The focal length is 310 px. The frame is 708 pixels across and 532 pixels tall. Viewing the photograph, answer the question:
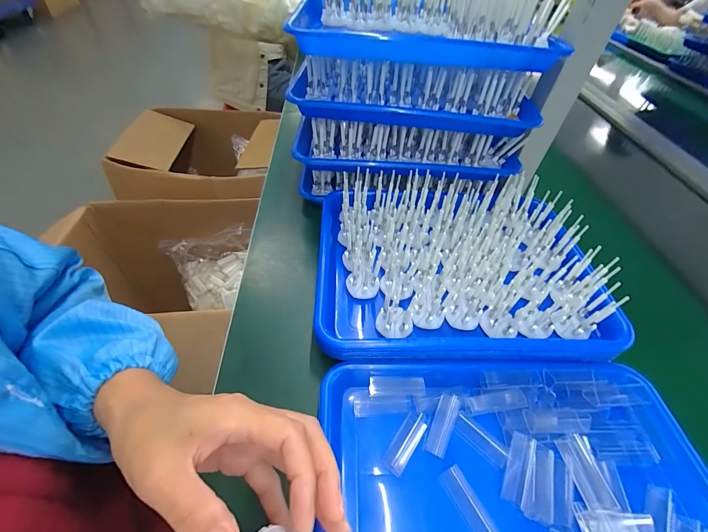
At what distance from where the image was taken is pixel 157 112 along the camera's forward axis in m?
1.095

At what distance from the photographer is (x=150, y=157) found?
1216 mm

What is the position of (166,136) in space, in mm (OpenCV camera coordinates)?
(-691, -476, 1158)

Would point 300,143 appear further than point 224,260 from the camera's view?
No

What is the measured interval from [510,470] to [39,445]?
13.26 inches

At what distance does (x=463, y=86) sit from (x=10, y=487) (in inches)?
20.60

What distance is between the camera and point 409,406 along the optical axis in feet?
1.004

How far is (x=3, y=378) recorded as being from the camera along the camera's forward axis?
0.561 ft

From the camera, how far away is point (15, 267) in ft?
0.743

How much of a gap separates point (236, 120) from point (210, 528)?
1201mm

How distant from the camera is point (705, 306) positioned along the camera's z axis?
3.961 feet

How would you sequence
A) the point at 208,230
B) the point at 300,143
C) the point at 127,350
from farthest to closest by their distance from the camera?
the point at 208,230, the point at 300,143, the point at 127,350

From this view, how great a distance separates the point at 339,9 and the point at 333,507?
1.968ft

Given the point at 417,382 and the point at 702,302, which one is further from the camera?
the point at 702,302

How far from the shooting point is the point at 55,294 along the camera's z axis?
10.65 inches

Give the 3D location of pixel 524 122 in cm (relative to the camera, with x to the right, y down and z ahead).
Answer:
(21.0, -17.6, 38.7)

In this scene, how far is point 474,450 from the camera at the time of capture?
0.286m

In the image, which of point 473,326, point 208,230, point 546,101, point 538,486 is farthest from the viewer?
point 208,230

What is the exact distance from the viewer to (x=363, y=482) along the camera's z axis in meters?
0.274

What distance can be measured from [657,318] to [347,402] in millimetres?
1750

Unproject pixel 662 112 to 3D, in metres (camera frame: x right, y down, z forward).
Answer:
(1.112, -0.553, 1.132)

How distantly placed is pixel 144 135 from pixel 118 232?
0.526m

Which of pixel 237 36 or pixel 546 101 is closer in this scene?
pixel 546 101
